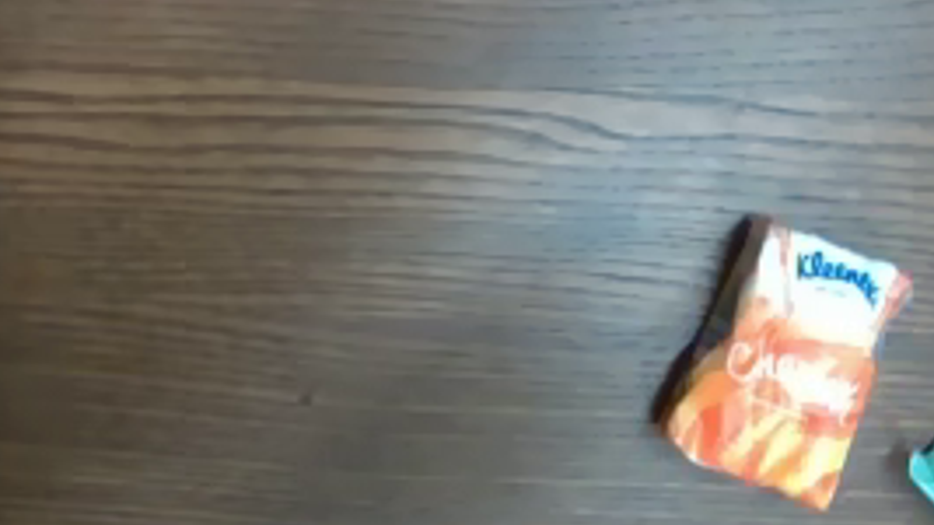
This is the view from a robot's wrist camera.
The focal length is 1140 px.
Swinging the camera right or left: which one points it more at the orange tissue pack?
Right.
Suppose the arm on whichever side of the frame is closer handles the orange tissue pack. Is that the right-side arm?
Yes.
